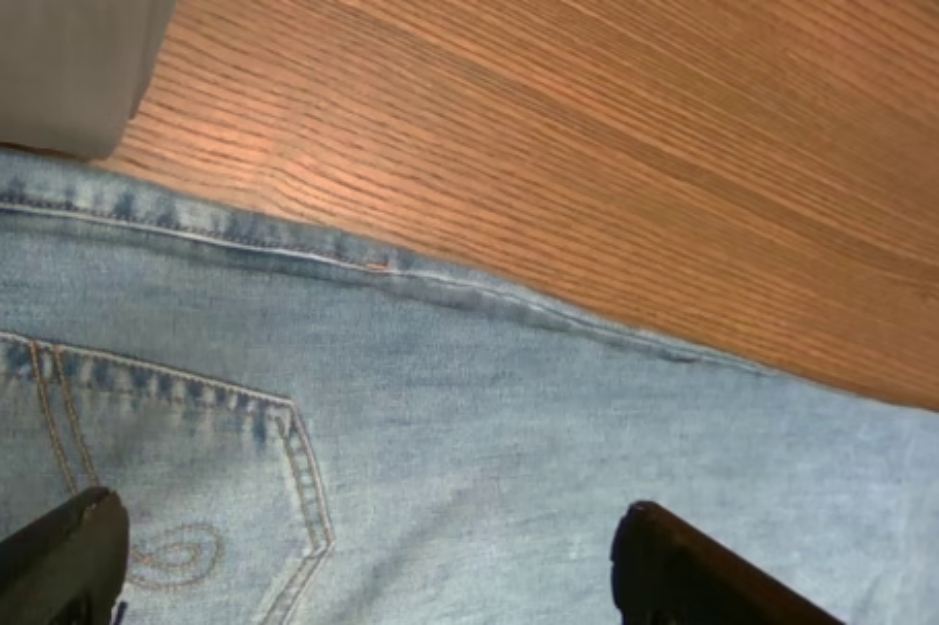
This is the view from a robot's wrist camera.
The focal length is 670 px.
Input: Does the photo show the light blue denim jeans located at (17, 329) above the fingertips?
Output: Yes.
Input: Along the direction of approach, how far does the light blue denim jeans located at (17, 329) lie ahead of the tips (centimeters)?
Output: Approximately 10.0 centimeters.
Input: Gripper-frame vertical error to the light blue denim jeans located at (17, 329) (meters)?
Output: The up/down offset of the light blue denim jeans located at (17, 329) from the tool axis, in the tool frame, is 0.025 meters down.
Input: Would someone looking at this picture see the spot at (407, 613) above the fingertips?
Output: No.
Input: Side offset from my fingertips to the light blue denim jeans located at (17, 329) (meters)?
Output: For the light blue denim jeans located at (17, 329): 0.105 meters left.
